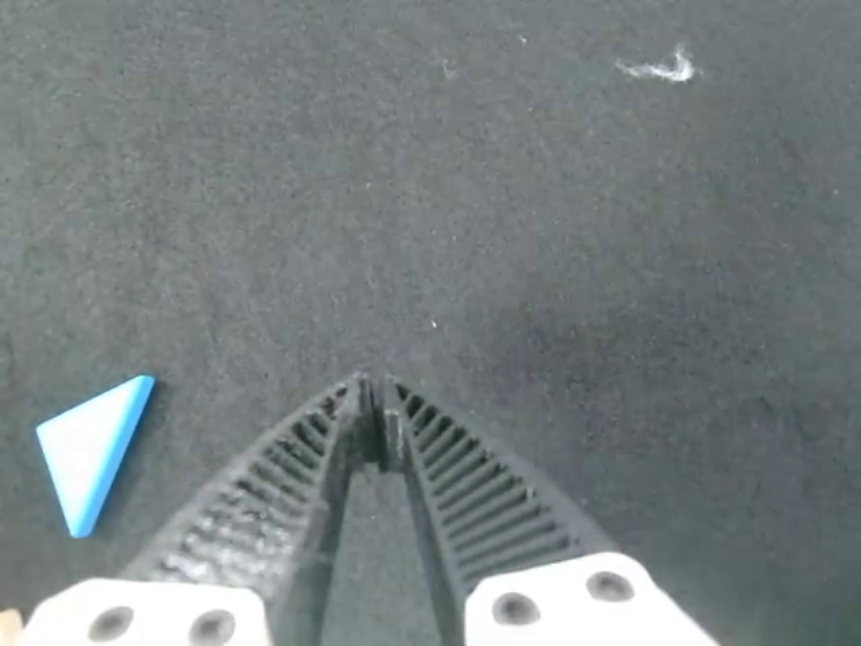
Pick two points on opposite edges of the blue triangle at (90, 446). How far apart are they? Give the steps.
Actual span ≈ 2.5 cm
Edges: (40, 425), (121, 460)
Span in pixels = √((121 - 40)² + (460 - 425)²) = 88 px
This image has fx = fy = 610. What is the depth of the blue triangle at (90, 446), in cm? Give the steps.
Depth = focal length × actual span / span in pixels = 610 × 2.5 / 88 = 17.3 cm
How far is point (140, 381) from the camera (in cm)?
17.8
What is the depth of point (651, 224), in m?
0.184
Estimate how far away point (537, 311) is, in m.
0.181
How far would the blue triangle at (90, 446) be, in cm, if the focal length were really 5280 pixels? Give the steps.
Depth = focal length × actual span / span in pixels = 5280 × 2.5 / 88 = 150.0 cm
